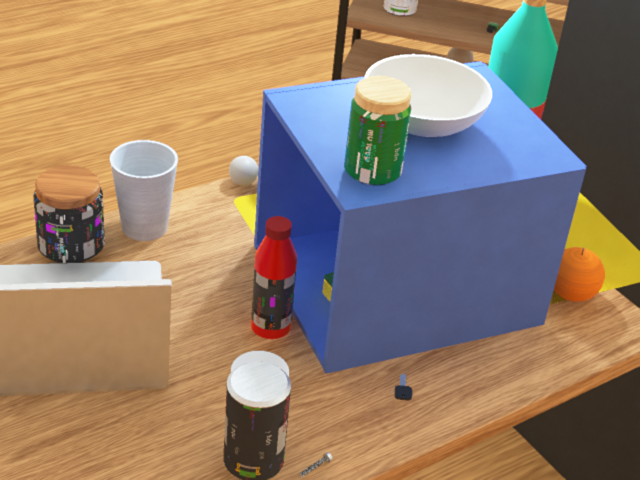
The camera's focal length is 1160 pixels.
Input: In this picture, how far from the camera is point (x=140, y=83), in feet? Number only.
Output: 11.0
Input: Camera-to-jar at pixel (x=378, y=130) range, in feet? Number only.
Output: 4.0
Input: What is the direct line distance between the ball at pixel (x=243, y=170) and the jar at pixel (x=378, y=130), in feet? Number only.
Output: 1.5
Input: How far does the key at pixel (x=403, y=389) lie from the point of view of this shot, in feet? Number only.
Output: 4.5
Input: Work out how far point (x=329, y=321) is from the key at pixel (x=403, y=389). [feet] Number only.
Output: 0.4
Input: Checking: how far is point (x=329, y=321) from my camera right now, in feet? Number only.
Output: 4.4
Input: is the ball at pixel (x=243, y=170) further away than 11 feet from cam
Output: no
